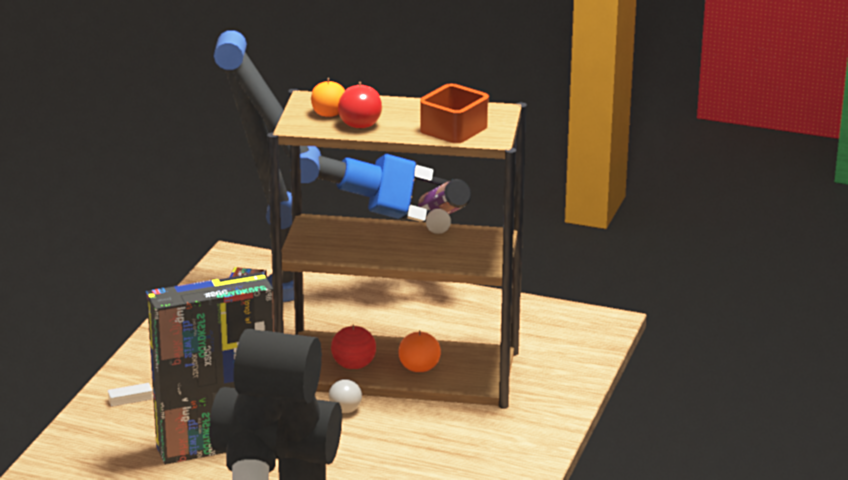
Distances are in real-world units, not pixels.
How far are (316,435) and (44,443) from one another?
1.983 ft

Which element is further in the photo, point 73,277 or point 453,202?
point 73,277

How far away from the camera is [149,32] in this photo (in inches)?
292.31

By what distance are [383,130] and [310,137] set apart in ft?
0.401

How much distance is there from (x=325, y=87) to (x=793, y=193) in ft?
10.088

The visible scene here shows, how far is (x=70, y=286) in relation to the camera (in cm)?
582.6

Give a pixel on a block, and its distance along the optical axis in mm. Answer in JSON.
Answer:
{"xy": [130, 395], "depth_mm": 3684}

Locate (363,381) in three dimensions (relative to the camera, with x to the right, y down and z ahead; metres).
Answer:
(-0.105, 0.247, 3.730)

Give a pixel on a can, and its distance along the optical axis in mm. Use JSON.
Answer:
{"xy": [447, 197], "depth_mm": 3866}

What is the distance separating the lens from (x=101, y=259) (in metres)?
5.963

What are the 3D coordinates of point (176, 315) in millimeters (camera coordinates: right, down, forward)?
(-394, 120, 3406)

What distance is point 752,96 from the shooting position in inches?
264.34

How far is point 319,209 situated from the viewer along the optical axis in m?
6.240

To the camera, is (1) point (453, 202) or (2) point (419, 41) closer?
(1) point (453, 202)

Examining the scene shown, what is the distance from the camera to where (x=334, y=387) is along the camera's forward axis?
3.648 m

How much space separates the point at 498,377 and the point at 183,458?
58.1 cm

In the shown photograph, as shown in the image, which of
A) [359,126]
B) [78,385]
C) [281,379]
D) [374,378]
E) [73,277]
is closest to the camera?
[281,379]

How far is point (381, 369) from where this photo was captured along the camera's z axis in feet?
12.354

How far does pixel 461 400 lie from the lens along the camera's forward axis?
369.7cm
